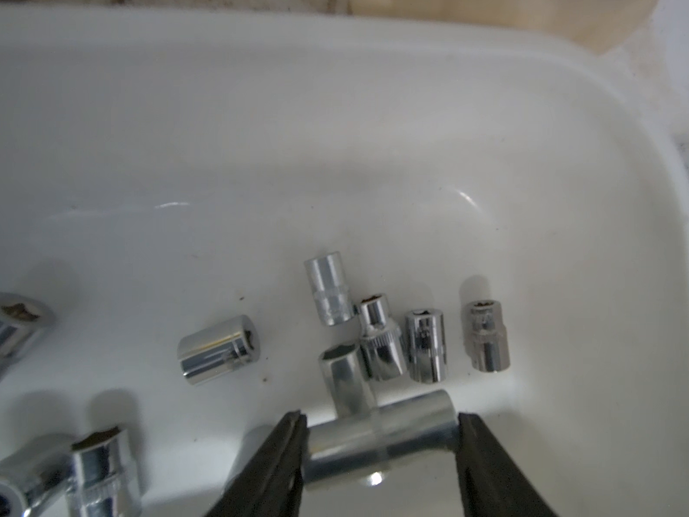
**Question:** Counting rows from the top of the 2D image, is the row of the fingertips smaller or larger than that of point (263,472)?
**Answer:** smaller

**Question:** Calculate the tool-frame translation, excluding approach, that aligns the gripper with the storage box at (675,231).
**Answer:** right 7.4 centimetres, then up 6.2 centimetres

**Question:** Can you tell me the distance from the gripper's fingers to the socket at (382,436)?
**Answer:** 1.6 centimetres

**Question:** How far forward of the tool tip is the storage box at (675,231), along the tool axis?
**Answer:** 0.6 centimetres

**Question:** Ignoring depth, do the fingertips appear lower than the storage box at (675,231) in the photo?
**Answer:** yes

